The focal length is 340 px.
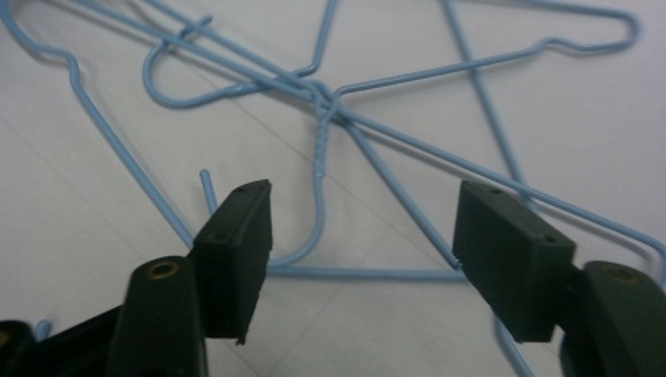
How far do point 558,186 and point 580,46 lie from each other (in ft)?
0.34

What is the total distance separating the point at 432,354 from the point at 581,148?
145 mm

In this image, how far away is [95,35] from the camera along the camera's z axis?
0.683 ft

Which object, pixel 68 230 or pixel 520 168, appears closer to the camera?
pixel 68 230

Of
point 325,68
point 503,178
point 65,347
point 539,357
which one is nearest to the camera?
point 65,347

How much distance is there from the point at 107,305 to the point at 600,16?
0.34 m

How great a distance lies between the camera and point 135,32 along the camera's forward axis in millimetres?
211

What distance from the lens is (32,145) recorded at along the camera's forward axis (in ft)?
0.60

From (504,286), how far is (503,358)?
0.10m

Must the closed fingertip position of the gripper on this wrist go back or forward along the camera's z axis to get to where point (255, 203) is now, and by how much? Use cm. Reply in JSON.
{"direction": "back", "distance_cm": 2.6}

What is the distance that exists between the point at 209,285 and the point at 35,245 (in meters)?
0.15

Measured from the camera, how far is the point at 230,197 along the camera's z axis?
0.09m

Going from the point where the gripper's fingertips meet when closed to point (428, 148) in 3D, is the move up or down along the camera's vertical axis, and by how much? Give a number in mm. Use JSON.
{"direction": "up", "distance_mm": 28}

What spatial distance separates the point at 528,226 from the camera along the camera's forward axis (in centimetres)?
7.5

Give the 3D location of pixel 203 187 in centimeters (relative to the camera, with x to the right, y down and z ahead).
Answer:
(-6.7, 0.0, 17.8)

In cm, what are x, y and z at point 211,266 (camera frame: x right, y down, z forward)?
(-2.5, 1.6, 7.0)

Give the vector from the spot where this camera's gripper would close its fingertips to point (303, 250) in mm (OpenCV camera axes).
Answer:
(-23, 24, 56)

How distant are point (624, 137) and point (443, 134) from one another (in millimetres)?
108

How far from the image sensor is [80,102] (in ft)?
0.63

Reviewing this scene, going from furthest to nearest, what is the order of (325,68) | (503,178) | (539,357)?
(325,68) → (503,178) → (539,357)

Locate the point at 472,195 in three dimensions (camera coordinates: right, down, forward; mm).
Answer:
(38, 2, 93)

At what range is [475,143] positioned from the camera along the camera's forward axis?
19.4cm

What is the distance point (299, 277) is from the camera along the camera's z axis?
0.16m

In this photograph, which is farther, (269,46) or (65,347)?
(269,46)

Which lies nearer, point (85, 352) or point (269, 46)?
point (85, 352)

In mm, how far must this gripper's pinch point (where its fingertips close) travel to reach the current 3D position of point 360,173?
74

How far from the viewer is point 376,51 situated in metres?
0.21
